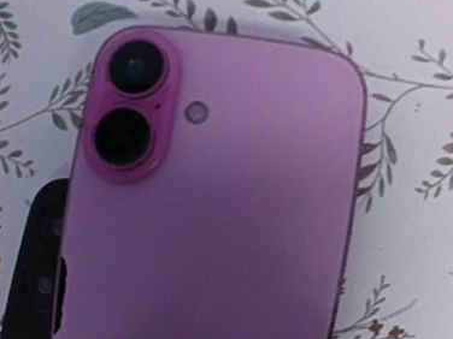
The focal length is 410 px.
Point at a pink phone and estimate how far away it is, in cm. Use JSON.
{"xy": [212, 269], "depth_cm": 9.6}
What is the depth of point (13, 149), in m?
0.12
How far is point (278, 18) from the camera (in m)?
0.12
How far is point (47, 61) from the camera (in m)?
0.12
